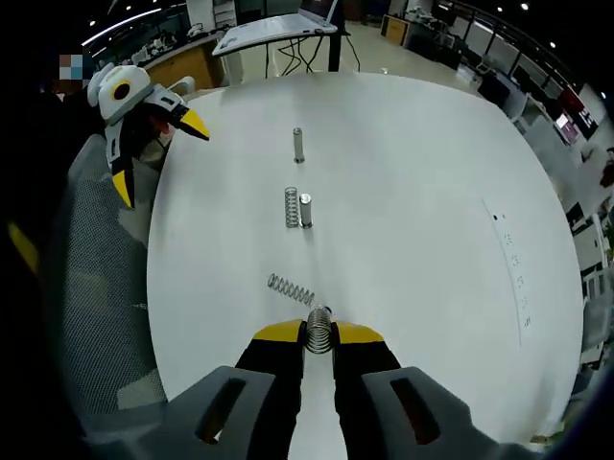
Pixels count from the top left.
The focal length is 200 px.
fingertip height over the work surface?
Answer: 3.5 inches
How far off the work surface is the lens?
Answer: 9.0 inches
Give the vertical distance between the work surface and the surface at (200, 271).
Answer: 0.0 inches
